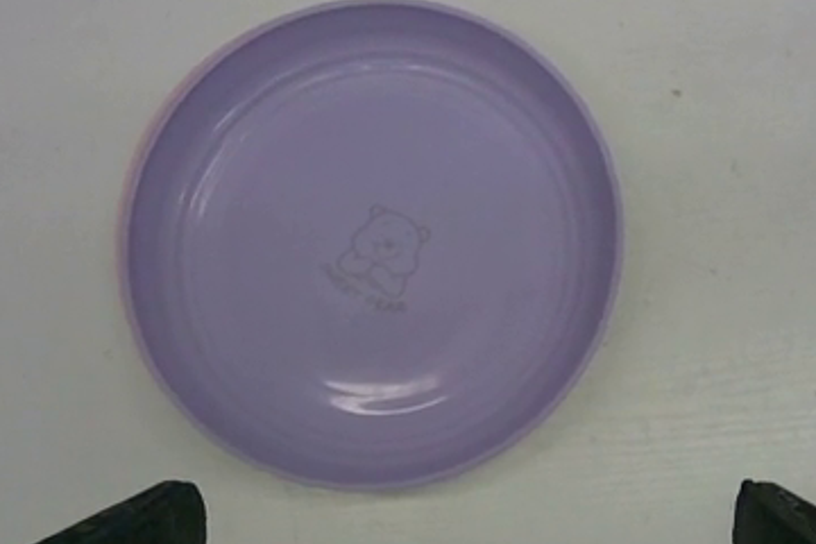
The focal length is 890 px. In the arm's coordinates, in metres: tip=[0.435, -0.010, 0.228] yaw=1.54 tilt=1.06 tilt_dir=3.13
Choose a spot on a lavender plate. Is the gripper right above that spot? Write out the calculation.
Lavender plate: pixel (370, 234)
Spot straight below the gripper: (514, 535)
Offset right in the image ≈ -0.060 m
Offset up in the image ≈ 0.128 m
Image right, in the arm's axes = (cos(yaw), sin(yaw)) = (cos(1.54), sin(1.54)) = (0.031, 1.000)
Image up, in the arm's axes = (-sin(yaw), cos(yaw)) = (-1.000, 0.031)
Move = offset right * image right + offset up * image up = -0.060 * (0.031, 1.000) + 0.128 * (-1.000, 0.031) = (-0.130, -0.056) m
Target = tip + move = (0.435, -0.010) + (-0.130, -0.056) = (0.305, -0.066) m
Length of the move = sqrt((-0.130)^2 + (-0.056)^2) = 0.142 m
Lined up (within 0.02 m)? 0.142 >= 0.02, so no
